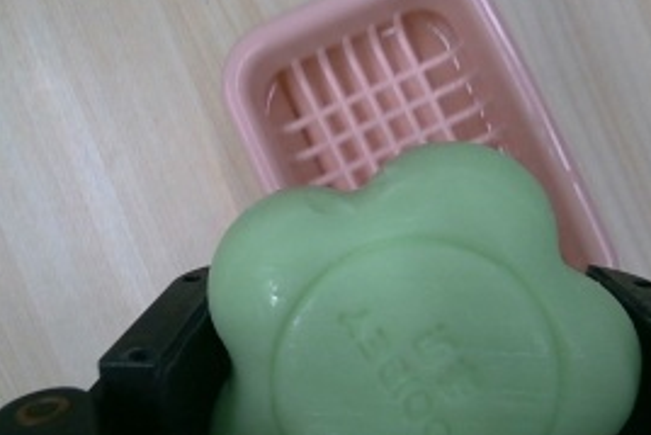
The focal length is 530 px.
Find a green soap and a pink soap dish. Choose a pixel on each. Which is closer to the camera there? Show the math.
Green soap: pixel (433, 353), depth ≈ 6.7 cm
Pink soap dish: pixel (385, 71), depth ≈ 16.8 cm
Compare the depths: 6.7 < 16.8
Closer to the camera: green soap
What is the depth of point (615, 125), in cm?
18.5
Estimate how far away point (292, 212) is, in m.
0.07
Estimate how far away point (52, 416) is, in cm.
6.2
